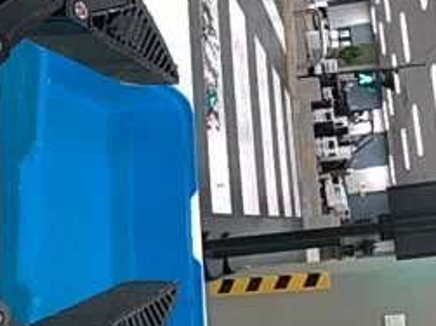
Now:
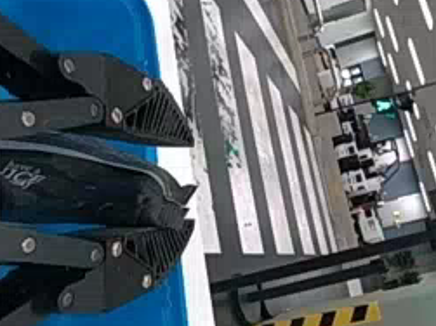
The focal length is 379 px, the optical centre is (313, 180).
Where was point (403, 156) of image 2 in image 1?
[378, 128]
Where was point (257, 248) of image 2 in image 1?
[226, 208]
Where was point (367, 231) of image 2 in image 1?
[332, 197]
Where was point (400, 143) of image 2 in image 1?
[377, 114]
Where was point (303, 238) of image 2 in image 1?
[269, 200]
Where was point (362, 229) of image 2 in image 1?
[327, 195]
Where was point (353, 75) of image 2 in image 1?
[341, 37]
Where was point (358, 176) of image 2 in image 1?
[331, 142]
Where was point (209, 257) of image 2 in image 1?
hidden
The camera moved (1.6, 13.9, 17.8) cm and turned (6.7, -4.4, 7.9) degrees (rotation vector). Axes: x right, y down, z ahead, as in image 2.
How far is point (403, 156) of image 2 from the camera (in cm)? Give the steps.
Match in image 1: (378, 128)
Lens distortion: small
Without the rotation = (378, 128) rotated by (-6.7, 4.4, -7.9) degrees = (403, 162)
Shift in y = 162 - 156 = 6 px, too small to triangulate
Estimated depth ~ 850.9 cm
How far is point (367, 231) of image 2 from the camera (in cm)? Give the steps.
Match in image 1: (332, 197)
Lens distortion: small
Without the rotation = (332, 197) rotated by (-6.7, 4.4, -7.9) degrees = (367, 237)
Shift in y = 237 - 231 = 6 px, too small to triangulate
Estimated depth ~ 856.0 cm
